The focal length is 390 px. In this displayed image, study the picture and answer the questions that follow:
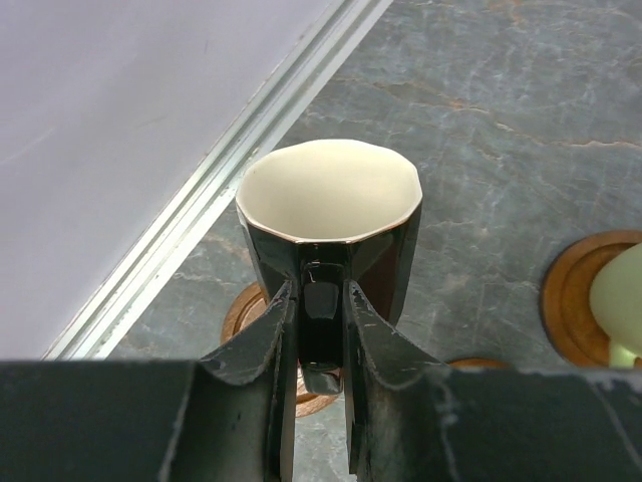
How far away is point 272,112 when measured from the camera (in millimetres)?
358

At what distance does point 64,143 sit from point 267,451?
27.0 centimetres

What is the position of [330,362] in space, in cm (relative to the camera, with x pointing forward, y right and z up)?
(12.9, 0.1, -3.9)

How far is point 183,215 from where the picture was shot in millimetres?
371

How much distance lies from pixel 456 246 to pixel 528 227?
0.181 ft

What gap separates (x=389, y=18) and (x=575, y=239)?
24.0cm

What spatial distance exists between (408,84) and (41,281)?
0.34 meters

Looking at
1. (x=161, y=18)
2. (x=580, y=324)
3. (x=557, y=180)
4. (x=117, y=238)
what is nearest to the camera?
(x=161, y=18)

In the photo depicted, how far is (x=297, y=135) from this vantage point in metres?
0.34

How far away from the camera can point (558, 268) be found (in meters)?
0.28

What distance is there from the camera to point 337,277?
14.1 cm

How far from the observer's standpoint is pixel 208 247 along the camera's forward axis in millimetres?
340

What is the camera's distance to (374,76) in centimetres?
33.6

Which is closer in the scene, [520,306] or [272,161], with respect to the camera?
[272,161]

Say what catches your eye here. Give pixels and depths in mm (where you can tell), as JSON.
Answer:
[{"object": "brown coaster", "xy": [251, 314]}, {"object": "black mug", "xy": [332, 220], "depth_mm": 143}]

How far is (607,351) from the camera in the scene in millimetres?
269

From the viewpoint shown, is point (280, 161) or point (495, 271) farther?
point (495, 271)

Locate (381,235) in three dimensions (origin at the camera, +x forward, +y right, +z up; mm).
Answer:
(139, 19, 2)
